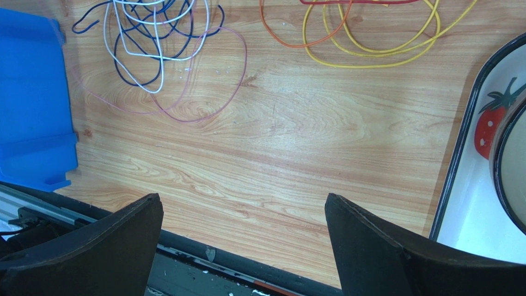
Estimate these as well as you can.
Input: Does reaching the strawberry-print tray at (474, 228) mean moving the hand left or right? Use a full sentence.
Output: To line up with the strawberry-print tray at (474, 228), the gripper must shift right.
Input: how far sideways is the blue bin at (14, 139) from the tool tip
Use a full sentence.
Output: Laterally, the blue bin at (14, 139) lies away from the gripper tips by 28.1 cm left.
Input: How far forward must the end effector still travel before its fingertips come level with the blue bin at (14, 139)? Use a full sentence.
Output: The remaining forward travel before the fingers are even with the blue bin at (14, 139) is 17.2 cm.
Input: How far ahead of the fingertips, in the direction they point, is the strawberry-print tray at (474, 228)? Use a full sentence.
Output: To be level with the strawberry-print tray at (474, 228), the gripper must still advance 3.3 cm.
